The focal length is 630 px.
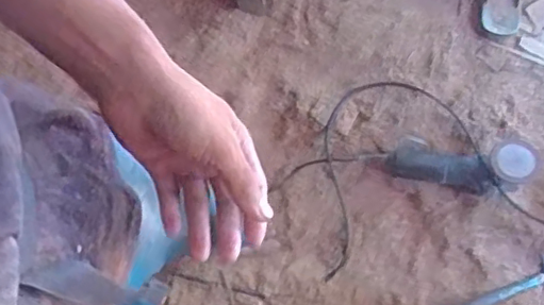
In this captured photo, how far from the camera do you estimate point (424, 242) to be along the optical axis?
1.193 meters

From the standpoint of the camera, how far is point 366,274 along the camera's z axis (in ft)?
4.067

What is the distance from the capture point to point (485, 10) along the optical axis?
1.184 meters

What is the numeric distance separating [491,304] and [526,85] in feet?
1.379

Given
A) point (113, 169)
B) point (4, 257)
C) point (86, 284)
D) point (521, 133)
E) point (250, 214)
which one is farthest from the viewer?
point (521, 133)

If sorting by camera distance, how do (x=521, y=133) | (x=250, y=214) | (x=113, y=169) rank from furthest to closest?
(x=521, y=133) → (x=113, y=169) → (x=250, y=214)

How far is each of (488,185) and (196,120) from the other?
0.836 metres

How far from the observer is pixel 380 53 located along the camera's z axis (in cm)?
125.0

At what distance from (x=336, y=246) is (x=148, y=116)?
85.6 centimetres

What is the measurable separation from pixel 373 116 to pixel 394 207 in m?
0.187

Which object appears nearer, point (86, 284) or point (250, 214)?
point (86, 284)

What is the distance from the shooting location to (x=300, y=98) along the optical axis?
1.273m

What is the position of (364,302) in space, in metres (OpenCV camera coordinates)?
(0.180, 0.290, 1.216)

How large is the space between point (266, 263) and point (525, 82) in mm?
610

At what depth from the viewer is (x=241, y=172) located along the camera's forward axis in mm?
445

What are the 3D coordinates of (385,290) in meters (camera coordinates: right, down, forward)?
(0.220, 0.267, 1.211)

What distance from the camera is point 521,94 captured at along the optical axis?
1.174m

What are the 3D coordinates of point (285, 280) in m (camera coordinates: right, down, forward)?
(0.028, 0.249, 1.241)

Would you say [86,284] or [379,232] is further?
[379,232]

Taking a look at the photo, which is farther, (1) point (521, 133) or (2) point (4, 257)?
(1) point (521, 133)

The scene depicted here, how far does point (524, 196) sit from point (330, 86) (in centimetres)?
42.8

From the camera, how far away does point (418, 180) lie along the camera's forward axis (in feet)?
3.925

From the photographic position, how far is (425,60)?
1224 mm
